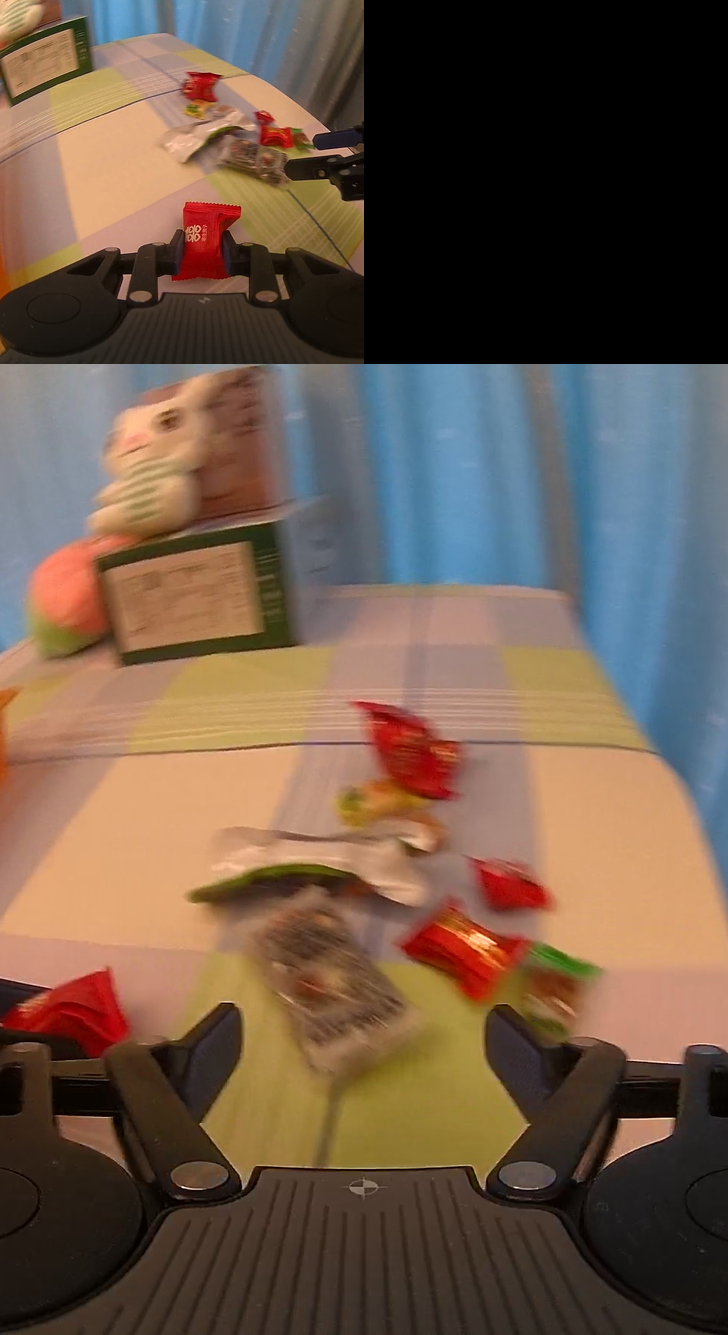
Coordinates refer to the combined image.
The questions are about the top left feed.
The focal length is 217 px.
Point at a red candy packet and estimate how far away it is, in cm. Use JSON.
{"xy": [206, 242], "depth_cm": 14.0}
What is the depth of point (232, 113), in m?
0.27
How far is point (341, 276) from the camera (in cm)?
6.3
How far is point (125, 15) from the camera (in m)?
0.55
